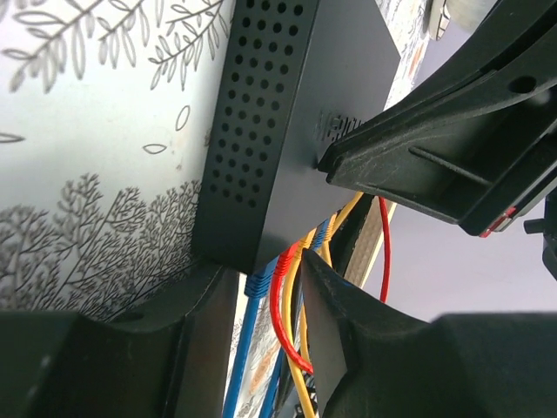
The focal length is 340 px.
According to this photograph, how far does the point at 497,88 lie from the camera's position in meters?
0.13

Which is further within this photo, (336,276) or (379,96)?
(379,96)

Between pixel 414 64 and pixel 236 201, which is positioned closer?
pixel 236 201

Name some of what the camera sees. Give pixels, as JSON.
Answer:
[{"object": "blue plug", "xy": [258, 280]}, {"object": "red plug", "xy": [289, 259]}]

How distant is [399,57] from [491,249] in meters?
0.61

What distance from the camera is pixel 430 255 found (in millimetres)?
738

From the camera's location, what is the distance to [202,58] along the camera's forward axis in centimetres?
9.2

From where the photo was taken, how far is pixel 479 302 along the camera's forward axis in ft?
2.35

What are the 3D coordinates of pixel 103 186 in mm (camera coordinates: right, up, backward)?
(-39, 6, -78)

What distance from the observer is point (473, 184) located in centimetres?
15.9

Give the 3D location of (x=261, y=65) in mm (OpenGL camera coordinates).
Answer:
(-3, 42, -98)

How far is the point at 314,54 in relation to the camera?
0.320ft

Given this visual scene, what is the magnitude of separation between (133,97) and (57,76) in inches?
0.71

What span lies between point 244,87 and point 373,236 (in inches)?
11.67

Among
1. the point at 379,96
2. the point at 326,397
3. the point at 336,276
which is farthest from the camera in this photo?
the point at 379,96

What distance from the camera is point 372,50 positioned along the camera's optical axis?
0.496 feet

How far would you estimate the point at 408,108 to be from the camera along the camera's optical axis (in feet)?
0.45

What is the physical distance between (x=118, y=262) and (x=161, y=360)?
0.05 meters
